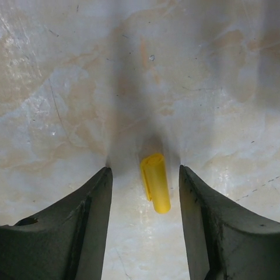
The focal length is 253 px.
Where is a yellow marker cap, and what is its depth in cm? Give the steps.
Location: (155, 182)
Edge pixels: (143, 185), (166, 182)
Apparent size = √((166 - 143)² + (185 - 182)²) = 23 px
Actual size ≈ 1.4 cm
Depth = focal length · actual size / apparent size = 253 · 1.4 / 23 = 15.4 cm
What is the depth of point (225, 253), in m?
0.063
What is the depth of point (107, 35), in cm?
11.3
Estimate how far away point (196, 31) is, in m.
0.114
